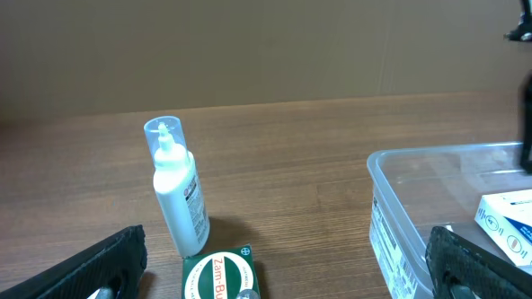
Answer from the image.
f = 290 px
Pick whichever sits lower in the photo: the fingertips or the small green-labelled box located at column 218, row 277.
In the photo, the small green-labelled box located at column 218, row 277 appears lower than the fingertips.
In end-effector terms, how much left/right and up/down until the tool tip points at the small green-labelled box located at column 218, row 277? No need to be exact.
Go 2 inches to the left and 5 inches down.
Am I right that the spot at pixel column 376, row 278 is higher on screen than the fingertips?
No.
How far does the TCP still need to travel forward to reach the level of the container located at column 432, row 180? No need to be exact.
Around 7 inches forward.
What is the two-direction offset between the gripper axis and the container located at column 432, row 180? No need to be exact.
Aligning the claw with the container located at column 432, row 180 in the gripper's frame takes 6 inches to the right and 4 inches down.
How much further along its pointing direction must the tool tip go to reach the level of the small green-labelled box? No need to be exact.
4 inches from the fingertips.
